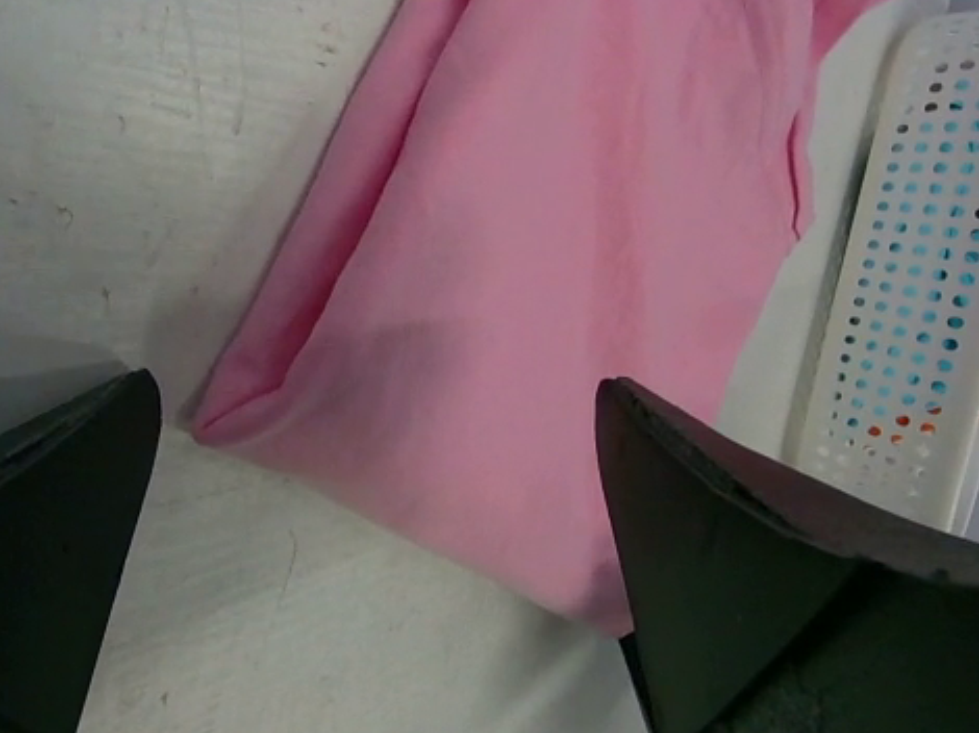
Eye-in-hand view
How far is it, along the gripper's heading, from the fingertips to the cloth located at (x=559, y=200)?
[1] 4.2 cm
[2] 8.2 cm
2
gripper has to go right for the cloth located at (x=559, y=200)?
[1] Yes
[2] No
1
